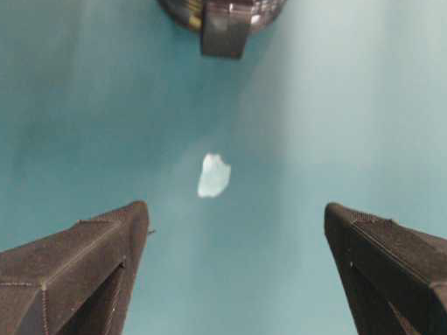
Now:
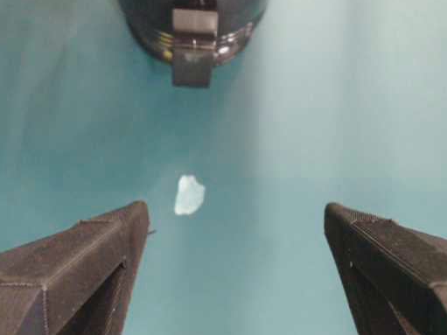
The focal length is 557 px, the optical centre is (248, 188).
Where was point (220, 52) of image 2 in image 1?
[251, 20]
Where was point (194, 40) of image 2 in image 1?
[231, 4]
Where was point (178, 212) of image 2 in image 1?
[201, 193]
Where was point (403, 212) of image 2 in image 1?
[442, 207]
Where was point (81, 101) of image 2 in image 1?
[99, 68]
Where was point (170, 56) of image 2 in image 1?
[198, 23]
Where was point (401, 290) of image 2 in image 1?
on the gripper
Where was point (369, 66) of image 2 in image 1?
[412, 46]
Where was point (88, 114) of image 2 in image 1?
[106, 83]
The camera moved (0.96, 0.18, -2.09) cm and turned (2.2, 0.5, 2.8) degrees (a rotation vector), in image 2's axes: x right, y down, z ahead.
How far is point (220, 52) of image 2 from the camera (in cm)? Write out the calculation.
In image 1: (251, 20)
Lens distortion: small
With the camera's turn undone = (251, 20) rotated by (-2.2, -0.5, -2.8) degrees = (239, 43)
Shift in x = 239 - 220 = 19 px
Pixels from centre = 239 - 248 = -9 px
Depth = (focal length * move right - pixels from centre * move ahead) / shift = (557 * 0.96 - (-9) * (-2.09)) / 19 = (534.72 - 18.81) / 19 = 515.91 / 19 = 27.2 cm
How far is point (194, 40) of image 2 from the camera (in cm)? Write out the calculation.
In image 1: (231, 4)
Lens distortion: small
With the camera's turn undone = (231, 4) rotated by (-2.2, -0.5, -2.8) degrees = (218, 29)
Shift in x = 218 - 194 = 24 px
Pixels from centre = 218 - 248 = -30 px
Depth = (focal length * move right - pixels from centre * move ahead) / shift = (557 * 0.96 - (-30) * (-2.09)) / 24 = (534.72 - 62.7) / 24 = 472.02 / 24 = 19.7 cm
